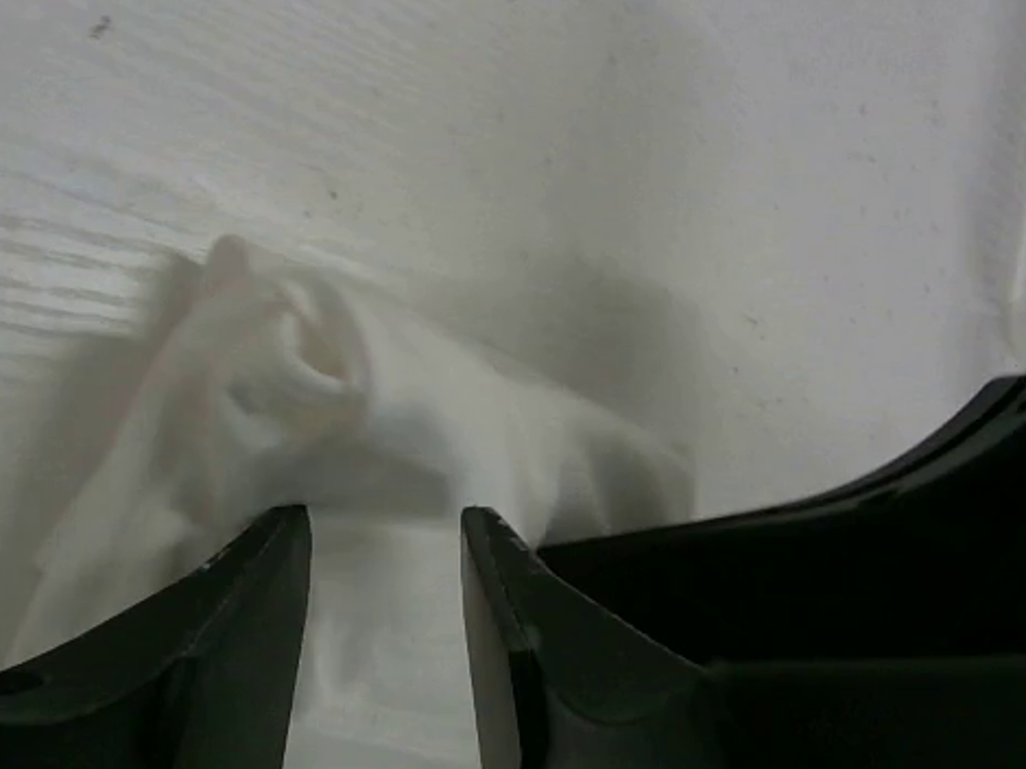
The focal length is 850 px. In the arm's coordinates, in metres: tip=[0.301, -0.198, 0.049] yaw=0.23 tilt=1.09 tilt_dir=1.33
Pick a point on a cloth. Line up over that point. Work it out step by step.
Cloth: pixel (300, 387)
Spot straight below the gripper: (276, 517)
Error right in the picture ≈ -0.004 m
Error up in the picture ≈ 0.026 m
Picture right, in the arm's axes = (cos(yaw), sin(yaw)) = (cos(0.23), sin(0.23)) = (0.974, 0.228)
Picture up, in the arm's axes = (-sin(yaw), cos(yaw)) = (-0.228, 0.974)
Move = error right * picture right + error up * picture up = -0.004 * (0.974, 0.228) + 0.026 * (-0.228, 0.974) = (-0.010, 0.024) m
Target = tip + move = (0.301, -0.198) + (-0.010, 0.024) = (0.291, -0.174) m
Distance to move = sqrt((-0.010)^2 + 0.024^2) = 0.026 m
Lined up before the move (within 0.02 m)? 0.026 >= 0.02, so no
